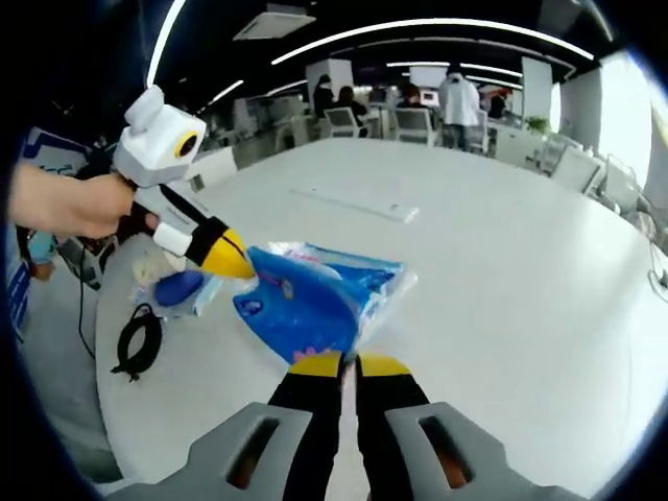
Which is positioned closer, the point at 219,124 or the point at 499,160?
the point at 499,160

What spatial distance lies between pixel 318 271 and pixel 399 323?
105 mm

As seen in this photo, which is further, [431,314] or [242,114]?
[242,114]

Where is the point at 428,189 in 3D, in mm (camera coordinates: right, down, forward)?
(179, -142, 441)

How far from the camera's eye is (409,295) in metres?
0.23

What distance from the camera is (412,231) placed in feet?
1.07

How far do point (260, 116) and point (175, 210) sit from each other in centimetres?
501.6

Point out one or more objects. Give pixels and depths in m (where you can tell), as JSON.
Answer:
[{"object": "packet", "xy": [313, 297], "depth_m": 0.151}, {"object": "coiled black cable", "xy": [136, 342]}]

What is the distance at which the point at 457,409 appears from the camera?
0.423 feet

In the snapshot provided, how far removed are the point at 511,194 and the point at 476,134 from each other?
237.6 cm

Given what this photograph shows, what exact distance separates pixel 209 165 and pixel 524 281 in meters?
2.31

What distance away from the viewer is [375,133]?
3.24 meters

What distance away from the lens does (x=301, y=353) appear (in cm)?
13.1

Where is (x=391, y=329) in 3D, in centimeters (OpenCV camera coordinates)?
(4.4, 7.2, 20.2)

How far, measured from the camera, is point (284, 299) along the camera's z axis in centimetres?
16.7

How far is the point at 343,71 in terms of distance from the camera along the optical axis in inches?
132.37

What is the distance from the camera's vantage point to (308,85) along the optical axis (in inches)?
148.02

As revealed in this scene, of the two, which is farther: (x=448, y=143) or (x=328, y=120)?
(x=328, y=120)
